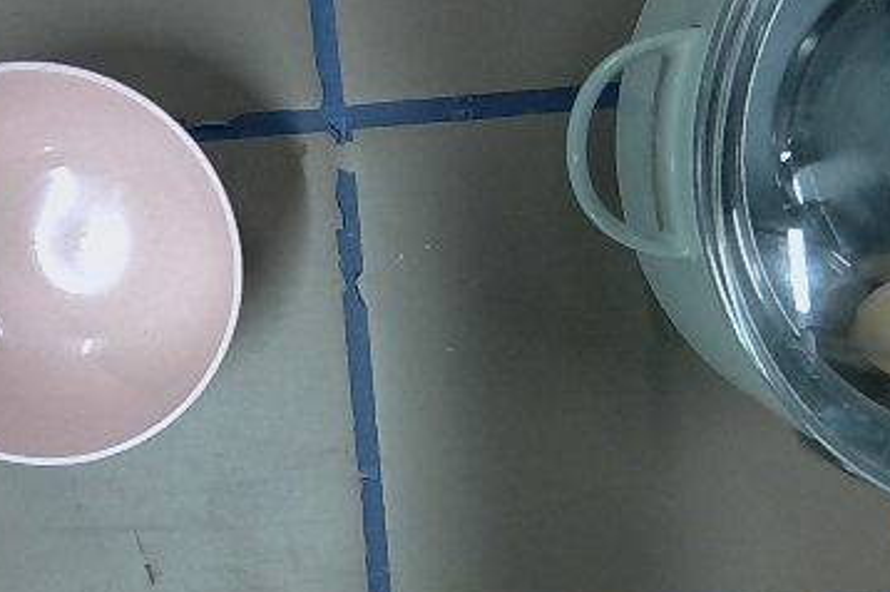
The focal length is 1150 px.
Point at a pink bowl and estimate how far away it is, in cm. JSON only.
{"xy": [41, 249], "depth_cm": 48.1}
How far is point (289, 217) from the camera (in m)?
0.486
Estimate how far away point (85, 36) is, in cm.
47.3
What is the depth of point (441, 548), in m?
0.514
